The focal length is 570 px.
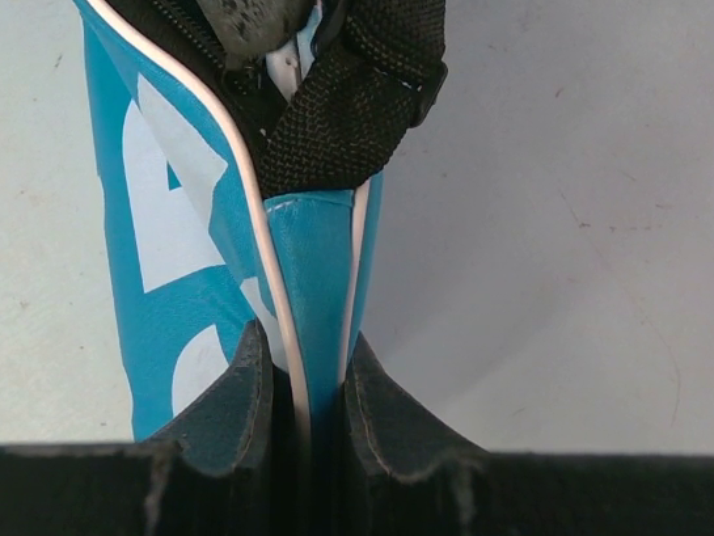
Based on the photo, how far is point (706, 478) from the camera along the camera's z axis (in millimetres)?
34

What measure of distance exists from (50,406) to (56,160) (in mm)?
130

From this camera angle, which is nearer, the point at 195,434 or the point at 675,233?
the point at 195,434

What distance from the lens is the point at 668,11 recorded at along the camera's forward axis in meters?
0.405

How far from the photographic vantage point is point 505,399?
0.345 metres

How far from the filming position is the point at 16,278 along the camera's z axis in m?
0.282

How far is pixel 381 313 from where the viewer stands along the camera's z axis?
33.0cm

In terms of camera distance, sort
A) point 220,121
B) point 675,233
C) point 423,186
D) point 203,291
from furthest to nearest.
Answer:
point 675,233, point 423,186, point 203,291, point 220,121

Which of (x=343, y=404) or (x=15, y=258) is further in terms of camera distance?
(x=15, y=258)

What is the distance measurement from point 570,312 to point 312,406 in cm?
29.7

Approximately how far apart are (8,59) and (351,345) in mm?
287

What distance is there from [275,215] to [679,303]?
0.364m

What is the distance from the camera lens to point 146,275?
0.177 m

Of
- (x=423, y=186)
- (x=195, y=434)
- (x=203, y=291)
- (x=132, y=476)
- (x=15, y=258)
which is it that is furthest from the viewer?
(x=423, y=186)

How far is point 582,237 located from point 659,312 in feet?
0.236

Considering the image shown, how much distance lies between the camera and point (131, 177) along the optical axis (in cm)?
18.0

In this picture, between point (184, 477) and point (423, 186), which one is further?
point (423, 186)

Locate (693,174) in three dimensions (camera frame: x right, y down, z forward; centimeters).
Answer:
(22.6, -6.3, 39.6)

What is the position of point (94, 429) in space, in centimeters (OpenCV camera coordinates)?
(-13.7, 8.4, 28.4)

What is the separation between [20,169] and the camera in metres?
0.287

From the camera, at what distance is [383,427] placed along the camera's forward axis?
0.084 m

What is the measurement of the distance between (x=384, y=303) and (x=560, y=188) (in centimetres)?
13.9

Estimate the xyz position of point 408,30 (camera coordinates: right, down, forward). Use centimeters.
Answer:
(0.9, -4.2, 10.2)
